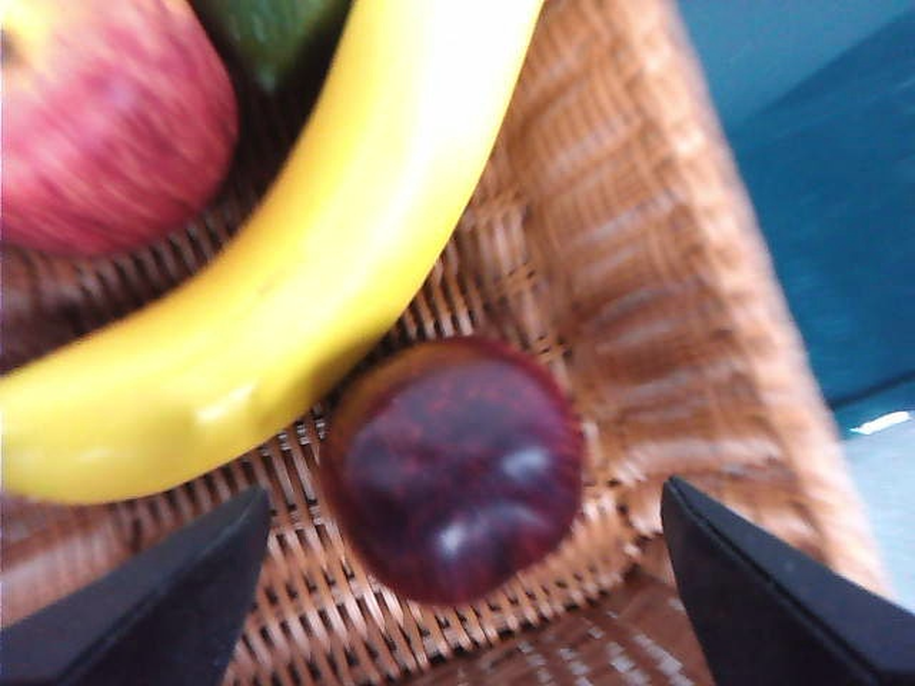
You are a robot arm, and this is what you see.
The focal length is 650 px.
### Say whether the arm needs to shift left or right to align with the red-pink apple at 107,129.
Left

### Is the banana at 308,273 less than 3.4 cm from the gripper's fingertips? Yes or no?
No

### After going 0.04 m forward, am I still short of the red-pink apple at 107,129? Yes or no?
No

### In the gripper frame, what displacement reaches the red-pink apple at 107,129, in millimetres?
Left by 70 mm, up by 66 mm and forward by 27 mm

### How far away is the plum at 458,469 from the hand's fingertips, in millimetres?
Around 7 mm

